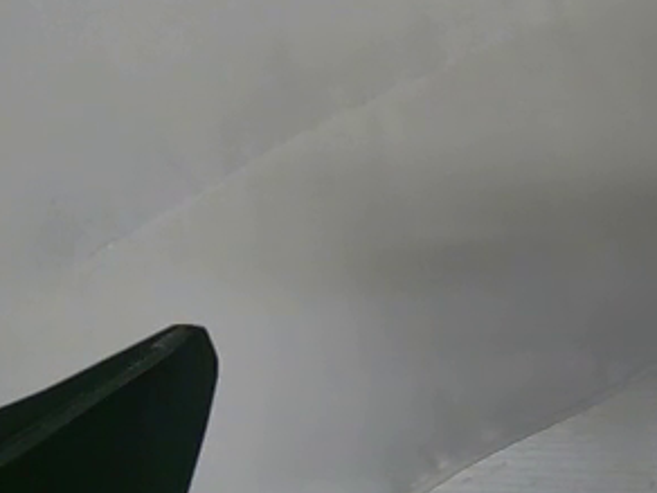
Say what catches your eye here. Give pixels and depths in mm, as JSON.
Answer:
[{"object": "pillow", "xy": [435, 41], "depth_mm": 206}]

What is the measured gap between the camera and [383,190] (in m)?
0.218

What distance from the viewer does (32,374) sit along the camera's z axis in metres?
0.263

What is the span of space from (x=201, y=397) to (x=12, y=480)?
0.193 feet

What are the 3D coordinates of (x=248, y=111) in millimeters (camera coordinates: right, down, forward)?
(-19, -33, 224)

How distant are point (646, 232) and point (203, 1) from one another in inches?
4.74

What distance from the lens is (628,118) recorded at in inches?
7.71

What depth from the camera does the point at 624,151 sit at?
7.79 inches

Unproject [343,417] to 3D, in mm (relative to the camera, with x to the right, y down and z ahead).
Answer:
(4, 45, 237)

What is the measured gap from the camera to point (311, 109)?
0.719ft

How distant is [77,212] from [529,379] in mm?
126

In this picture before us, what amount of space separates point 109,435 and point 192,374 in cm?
3.2

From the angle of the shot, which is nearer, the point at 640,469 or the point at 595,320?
the point at 595,320

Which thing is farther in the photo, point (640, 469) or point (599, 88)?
point (640, 469)

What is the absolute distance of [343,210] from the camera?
22.2 centimetres

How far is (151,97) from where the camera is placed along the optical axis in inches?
9.10

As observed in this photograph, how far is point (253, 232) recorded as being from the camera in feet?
0.760
